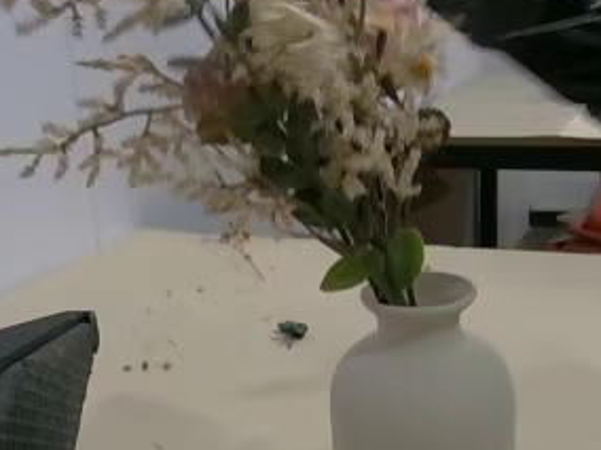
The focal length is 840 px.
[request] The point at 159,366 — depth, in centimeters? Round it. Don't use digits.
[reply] Sixty-three centimetres.
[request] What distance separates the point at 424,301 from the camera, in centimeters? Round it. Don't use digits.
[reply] Thirty-four centimetres.
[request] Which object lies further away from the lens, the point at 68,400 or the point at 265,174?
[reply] The point at 265,174.
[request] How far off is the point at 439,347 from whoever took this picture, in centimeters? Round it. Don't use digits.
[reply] Thirty-two centimetres.
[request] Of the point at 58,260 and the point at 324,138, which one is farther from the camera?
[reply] The point at 58,260.
